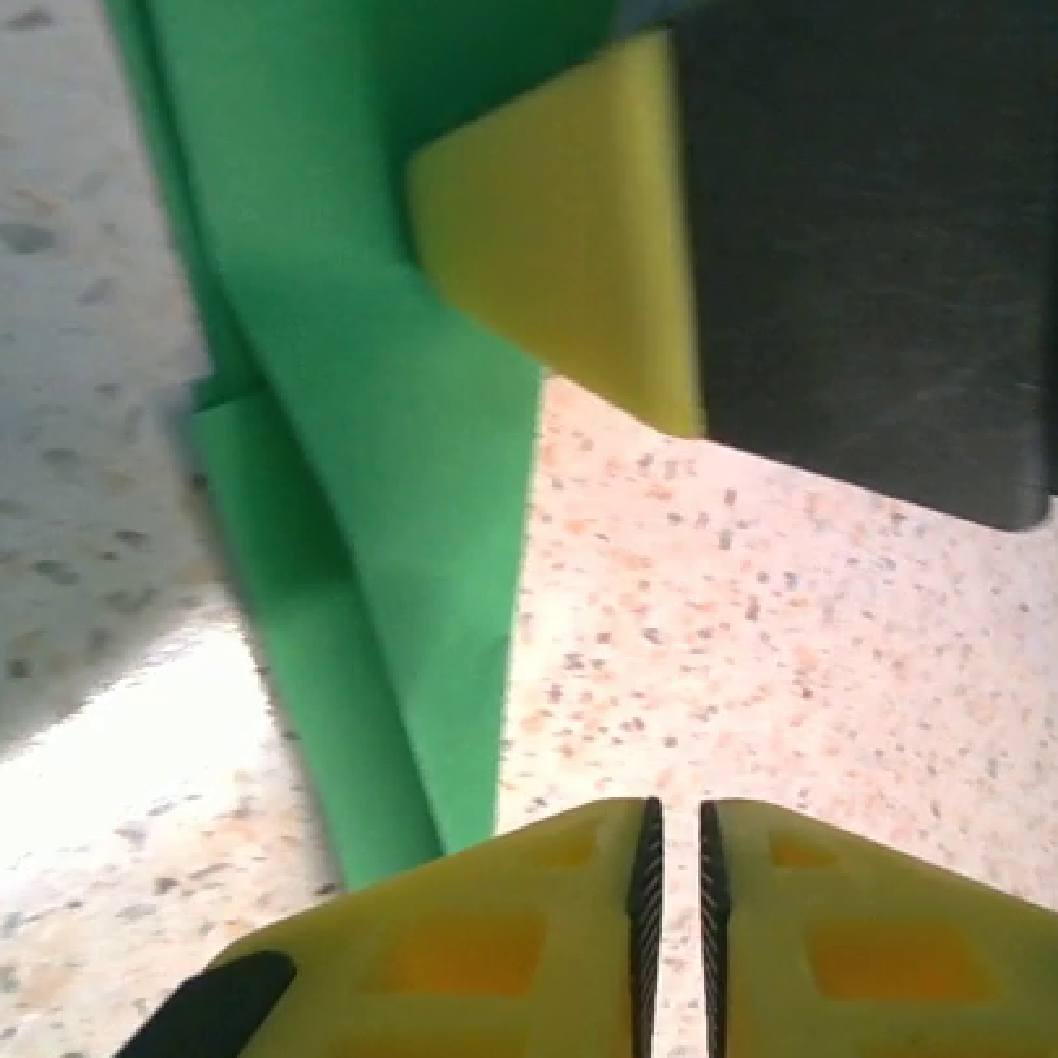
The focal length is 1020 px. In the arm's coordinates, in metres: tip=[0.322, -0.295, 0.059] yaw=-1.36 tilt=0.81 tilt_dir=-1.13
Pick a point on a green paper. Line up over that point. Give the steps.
Green paper: pixel (355, 165)
Spot straight below the gripper: (412, 676)
Error right in the image ~ -0.002 m
Error up in the image ~ 0.060 m
Image right, in the arm's axes = (cos(yaw), sin(yaw)) = (cos(-1.36), sin(-1.36)) = (0.209, -0.978)
Image up, in the arm's axes = (-sin(yaw), cos(yaw)) = (0.978, 0.209)
Move = error right * image right + error up * image up = -0.002 * (0.209, -0.978) + 0.060 * (0.978, 0.209) = (0.058, 0.014) m
Target = tip + move = (0.322, -0.295) + (0.058, 0.014) = (0.380, -0.281) m
Distance to move = sqrt(0.058**2 + 0.014**2) = 0.060 m
Lined up already (within 0.02 m)? 0.060 >= 0.02, so no
